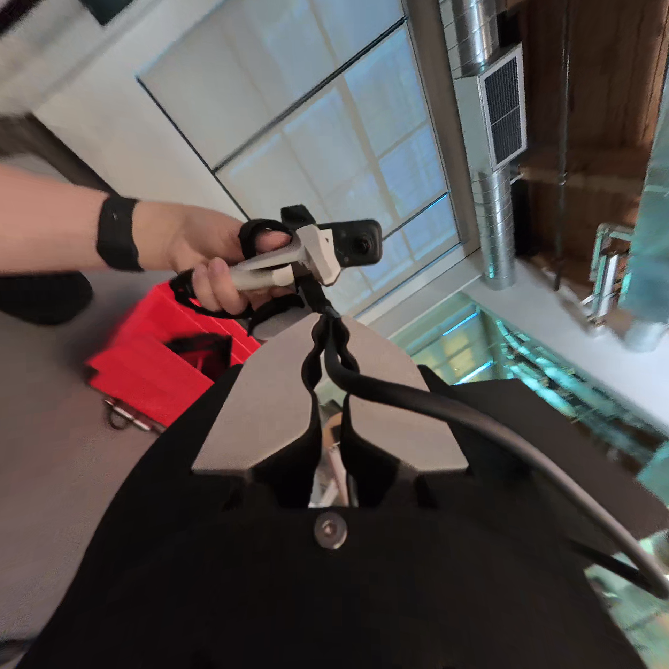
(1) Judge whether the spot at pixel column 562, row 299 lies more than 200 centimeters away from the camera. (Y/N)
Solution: Y
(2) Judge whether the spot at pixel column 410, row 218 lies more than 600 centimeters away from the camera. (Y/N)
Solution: N
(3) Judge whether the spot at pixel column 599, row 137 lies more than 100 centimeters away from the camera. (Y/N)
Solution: Y
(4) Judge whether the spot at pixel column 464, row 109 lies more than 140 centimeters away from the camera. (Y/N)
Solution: Y
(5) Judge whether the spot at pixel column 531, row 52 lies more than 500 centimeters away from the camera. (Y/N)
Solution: N
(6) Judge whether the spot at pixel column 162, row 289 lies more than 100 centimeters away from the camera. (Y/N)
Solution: N
